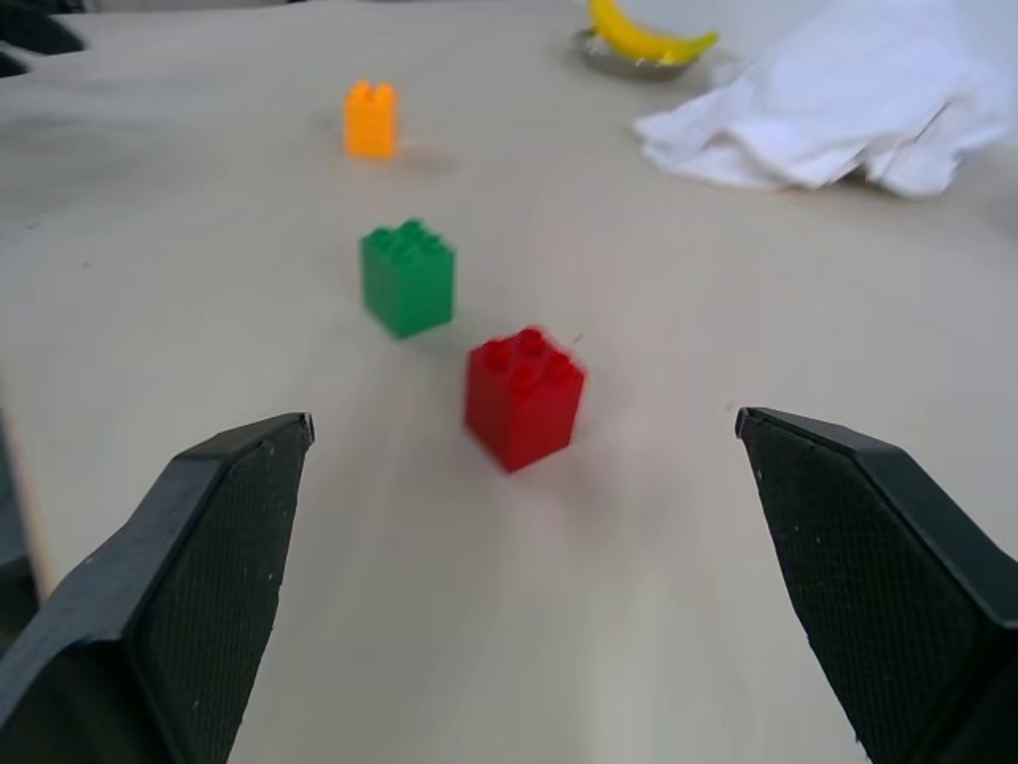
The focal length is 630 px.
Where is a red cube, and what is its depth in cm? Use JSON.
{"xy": [525, 398], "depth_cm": 21.0}
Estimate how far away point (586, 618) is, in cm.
18.5
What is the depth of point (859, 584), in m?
0.071
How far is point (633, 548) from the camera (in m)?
0.207
